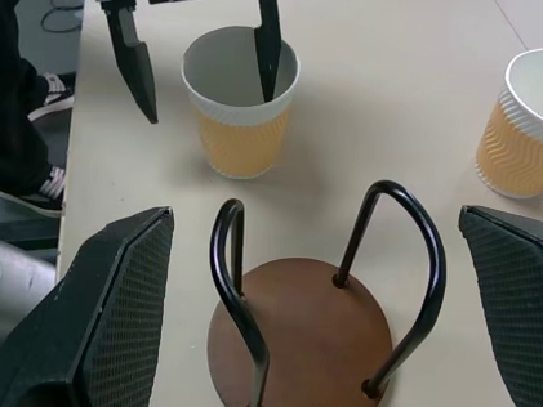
Along the camera's viewing axis, pixel x=350, y=388 is 284 millimeters out.
The z-distance from the camera to pixel x=5, y=208 is 1189 millimeters.
The camera sees pixel x=84, y=211 at a depth of 344 millimeters.
From where the picture was taken, pixel x=532, y=14 is about 482 millimeters away.
Pixel x=176, y=119 appears at a camera distance of 389 millimeters.
From the camera's viewpoint, the farther of pixel x=173, y=31 and pixel x=293, y=56 is pixel x=173, y=31.
